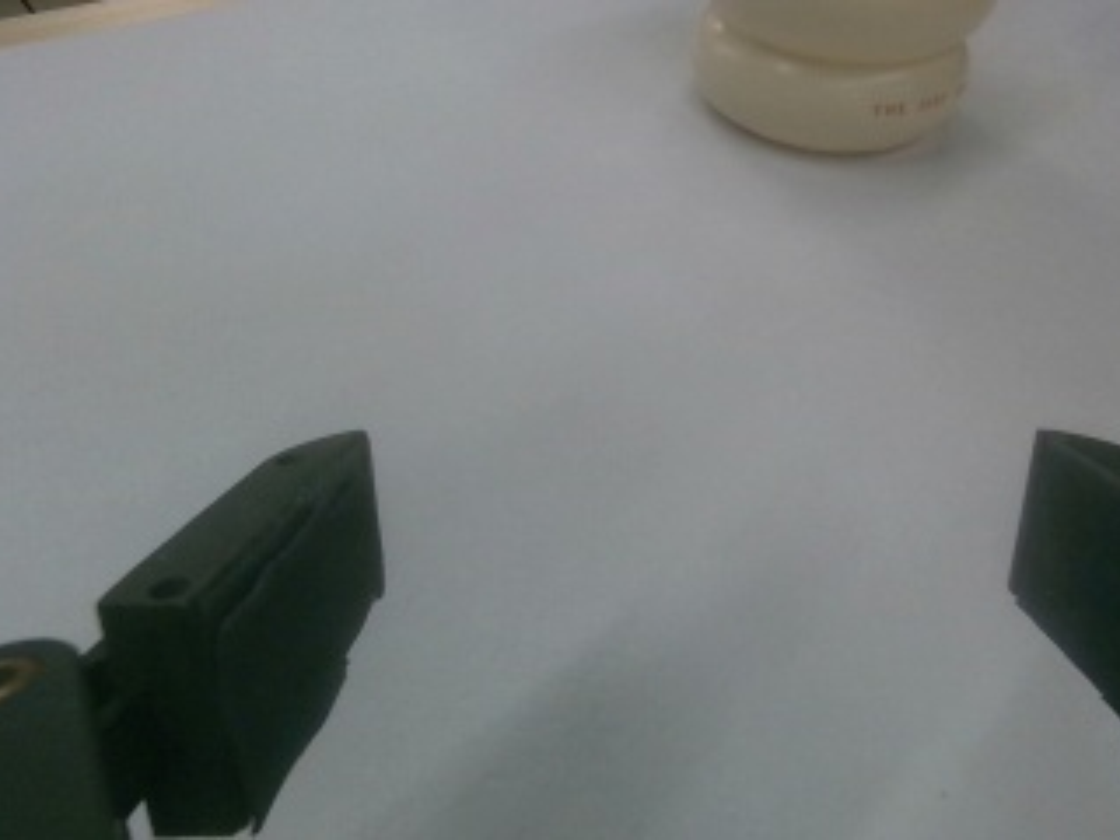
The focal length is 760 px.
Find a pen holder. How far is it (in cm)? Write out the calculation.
Pixel: (838, 85)
Endpoints: (698, 77), (964, 77)
Size in pixels = 964 − 698 = 266 px
True size ≈ 9.3 cm
Depth = focal length × true size / size in pixels = 760 × 9.3 / 266 = 26.6 cm
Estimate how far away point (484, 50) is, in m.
0.324
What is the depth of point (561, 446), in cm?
18.1
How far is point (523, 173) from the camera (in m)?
0.261
